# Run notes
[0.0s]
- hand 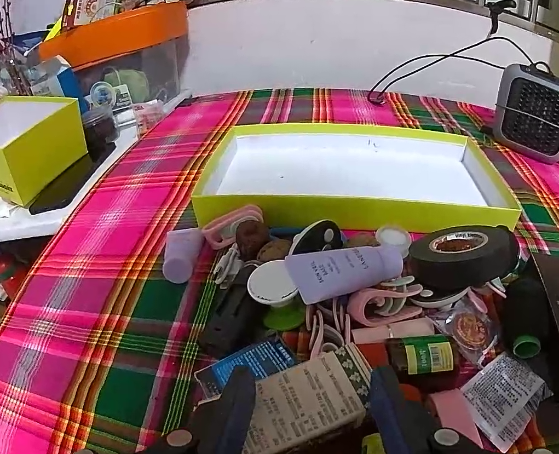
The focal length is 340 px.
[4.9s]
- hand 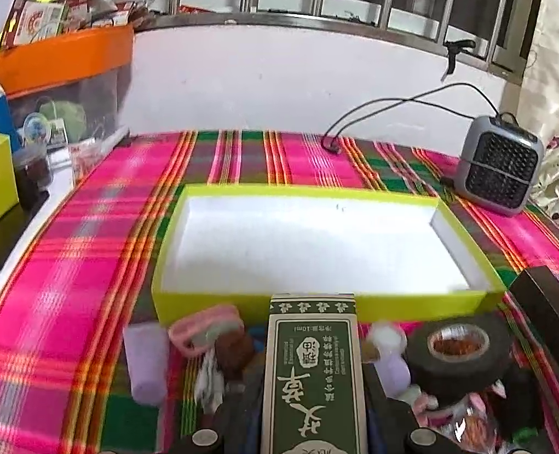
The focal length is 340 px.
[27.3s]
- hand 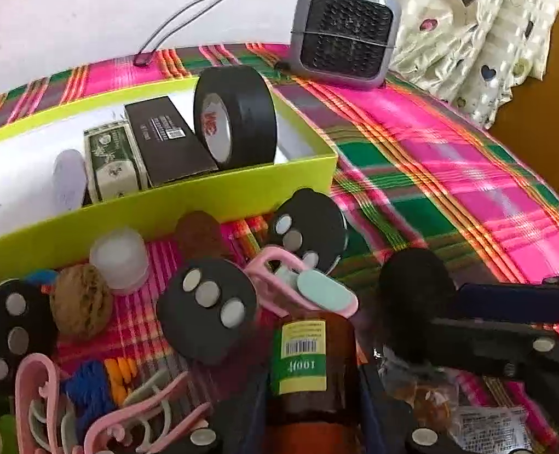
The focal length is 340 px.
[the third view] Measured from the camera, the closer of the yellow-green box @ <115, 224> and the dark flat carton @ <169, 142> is the yellow-green box.
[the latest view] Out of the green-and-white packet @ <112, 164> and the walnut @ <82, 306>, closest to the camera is the walnut.
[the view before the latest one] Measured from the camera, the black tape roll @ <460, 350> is eighteen centimetres away.
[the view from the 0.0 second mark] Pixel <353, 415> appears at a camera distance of eleven centimetres.
